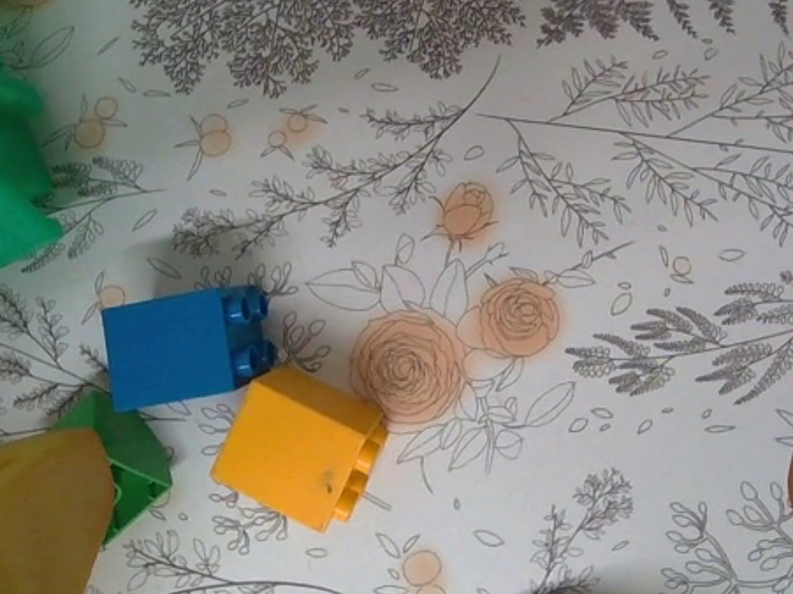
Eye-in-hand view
Holding the gripper still, which way must the yellow lego @ (303, 445) be shifted, left or right as the camera sees it, to end up at the gripper?
right
Reading the scene left to right like a line of text, which comes first, the yellow lego @ (303, 445) or the green lego @ (139, 463)?
the green lego
